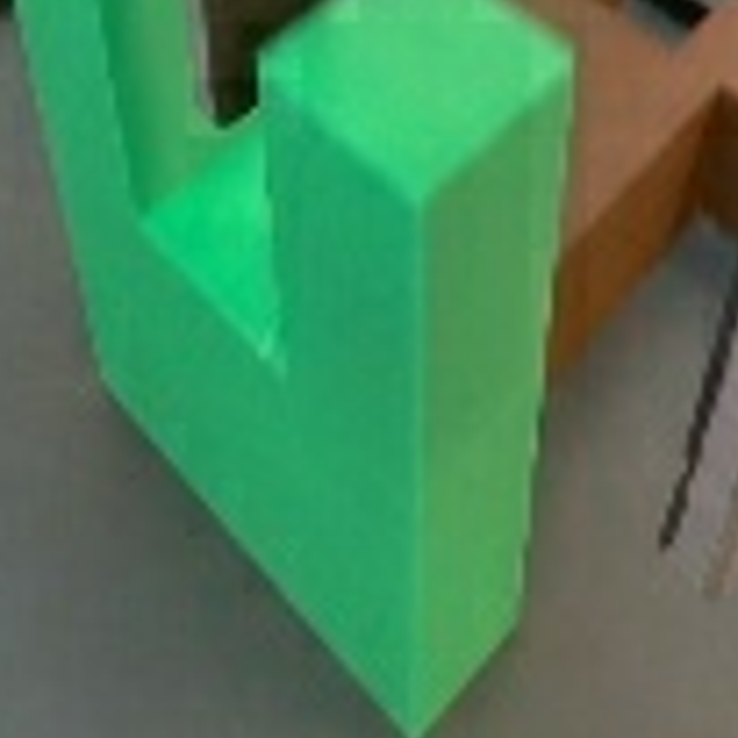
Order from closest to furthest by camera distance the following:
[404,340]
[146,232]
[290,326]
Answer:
[404,340] → [290,326] → [146,232]

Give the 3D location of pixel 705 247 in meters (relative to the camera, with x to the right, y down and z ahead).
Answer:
(0.082, -0.022, 0.272)

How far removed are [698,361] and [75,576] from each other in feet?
0.462

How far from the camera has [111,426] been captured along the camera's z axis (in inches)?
9.79

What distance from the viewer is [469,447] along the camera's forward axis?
0.171 m

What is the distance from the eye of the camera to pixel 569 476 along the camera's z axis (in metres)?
0.238

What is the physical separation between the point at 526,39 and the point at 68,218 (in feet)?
0.366

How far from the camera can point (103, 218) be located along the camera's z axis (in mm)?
212

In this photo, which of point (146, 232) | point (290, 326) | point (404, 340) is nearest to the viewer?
point (404, 340)

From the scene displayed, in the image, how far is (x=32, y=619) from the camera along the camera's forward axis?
0.223 meters

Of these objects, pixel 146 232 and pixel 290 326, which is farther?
pixel 146 232

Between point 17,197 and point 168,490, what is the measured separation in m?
0.086

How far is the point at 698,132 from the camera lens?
0.849 feet

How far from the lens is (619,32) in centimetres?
26.7

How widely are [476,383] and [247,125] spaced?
7.1cm

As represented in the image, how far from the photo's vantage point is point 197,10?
0.159 m

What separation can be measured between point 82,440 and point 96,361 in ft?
0.059

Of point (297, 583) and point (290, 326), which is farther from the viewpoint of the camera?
point (297, 583)

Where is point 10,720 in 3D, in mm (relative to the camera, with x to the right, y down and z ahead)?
(-68, 50, 211)

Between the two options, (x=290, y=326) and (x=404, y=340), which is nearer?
(x=404, y=340)

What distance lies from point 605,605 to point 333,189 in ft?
0.342

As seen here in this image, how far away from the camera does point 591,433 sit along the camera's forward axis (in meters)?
0.244

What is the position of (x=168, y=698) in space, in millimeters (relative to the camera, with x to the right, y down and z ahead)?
(-38, 47, 213)
